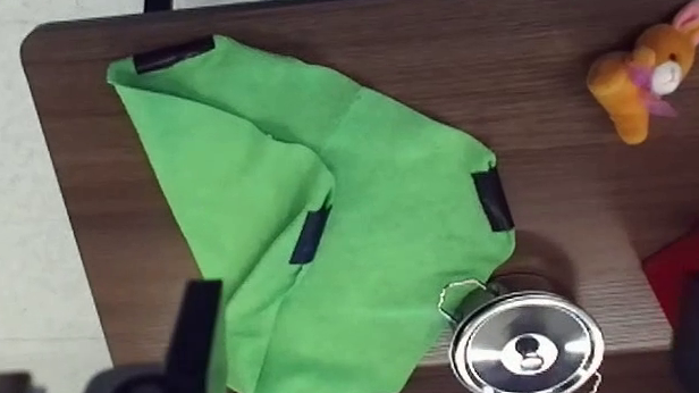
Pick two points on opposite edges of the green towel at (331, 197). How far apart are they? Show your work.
Physical size ~ 20.0 cm
Edges: (192, 250), (479, 143)
Apparent size = sqrt((479 - 192)**2 + (250 - 143)**2) = 306 px
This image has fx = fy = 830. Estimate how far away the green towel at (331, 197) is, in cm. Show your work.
Depth = focal length * physical size / apparent size = 830 * 20.0 / 306 = 54.2 cm
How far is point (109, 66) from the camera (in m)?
0.498
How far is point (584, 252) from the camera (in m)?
0.548
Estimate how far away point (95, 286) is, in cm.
59.2
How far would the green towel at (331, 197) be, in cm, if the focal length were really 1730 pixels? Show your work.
Depth = focal length * physical size / apparent size = 1730 * 20.0 / 306 = 113.1 cm
